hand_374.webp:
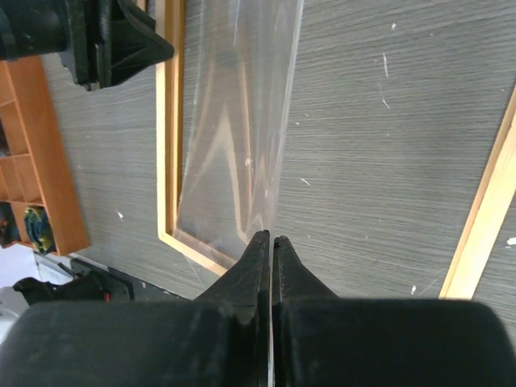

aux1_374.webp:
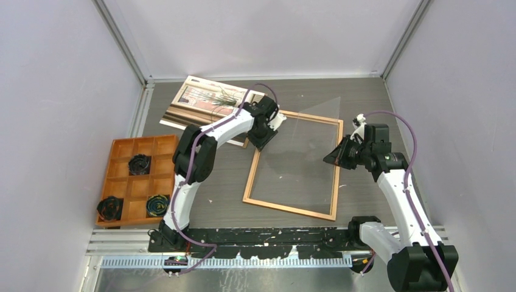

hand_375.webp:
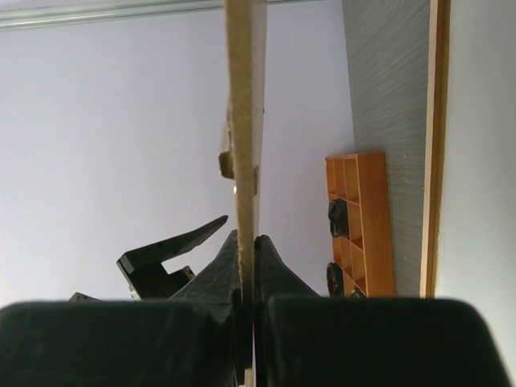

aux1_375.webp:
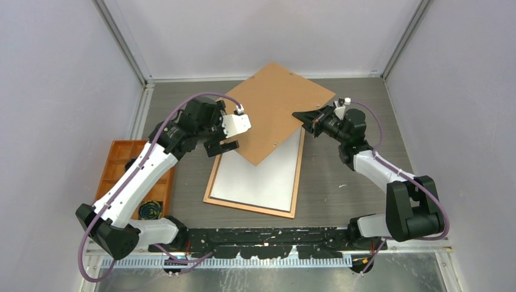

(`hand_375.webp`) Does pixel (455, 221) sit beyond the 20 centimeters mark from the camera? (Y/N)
Y

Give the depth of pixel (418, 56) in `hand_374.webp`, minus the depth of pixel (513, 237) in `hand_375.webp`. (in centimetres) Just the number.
-9

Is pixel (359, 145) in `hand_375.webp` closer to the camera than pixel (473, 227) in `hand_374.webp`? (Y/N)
N

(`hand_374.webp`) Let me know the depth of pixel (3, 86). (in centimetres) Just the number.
60

